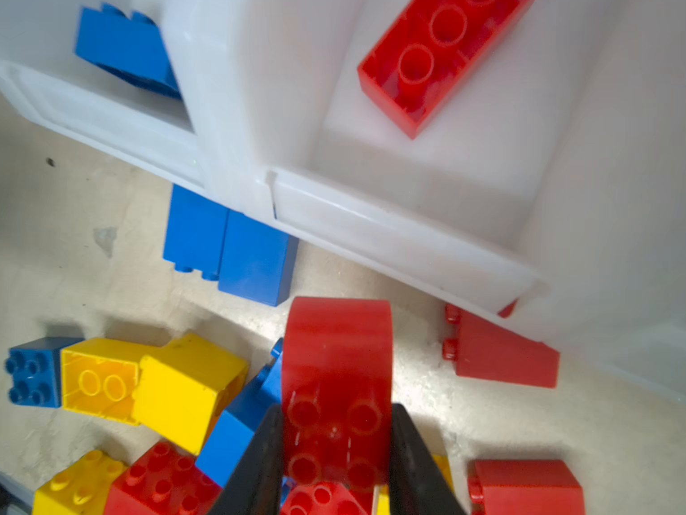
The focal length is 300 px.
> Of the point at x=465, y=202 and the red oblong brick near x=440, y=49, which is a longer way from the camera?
The point at x=465, y=202.
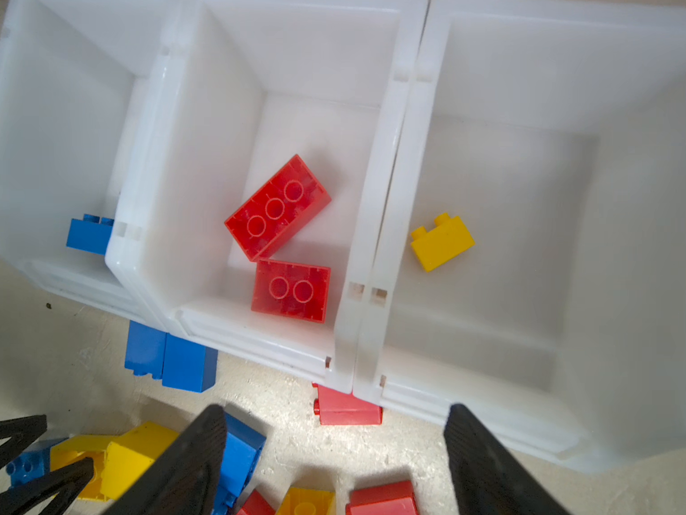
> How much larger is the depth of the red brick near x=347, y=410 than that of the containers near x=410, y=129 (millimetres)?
About 62 mm.
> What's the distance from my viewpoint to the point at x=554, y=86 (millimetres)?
About 150 mm.
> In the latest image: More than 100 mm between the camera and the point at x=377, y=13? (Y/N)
Y.
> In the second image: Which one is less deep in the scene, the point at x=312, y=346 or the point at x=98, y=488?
The point at x=312, y=346.
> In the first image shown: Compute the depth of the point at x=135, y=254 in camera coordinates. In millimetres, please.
About 174 mm.
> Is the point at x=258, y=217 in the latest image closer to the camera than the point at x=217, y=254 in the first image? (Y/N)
N.
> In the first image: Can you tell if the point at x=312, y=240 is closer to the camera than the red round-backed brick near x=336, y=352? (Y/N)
N.
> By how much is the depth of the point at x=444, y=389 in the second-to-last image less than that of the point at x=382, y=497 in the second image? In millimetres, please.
36 mm.
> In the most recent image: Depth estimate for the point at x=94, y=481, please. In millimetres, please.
About 208 mm.
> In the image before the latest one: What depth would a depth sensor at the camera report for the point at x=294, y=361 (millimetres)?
About 86 mm.
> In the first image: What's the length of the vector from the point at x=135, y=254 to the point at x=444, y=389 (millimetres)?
About 183 mm.
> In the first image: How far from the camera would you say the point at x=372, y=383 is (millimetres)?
About 84 mm.
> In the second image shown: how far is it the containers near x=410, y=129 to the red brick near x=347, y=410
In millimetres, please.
About 154 mm.
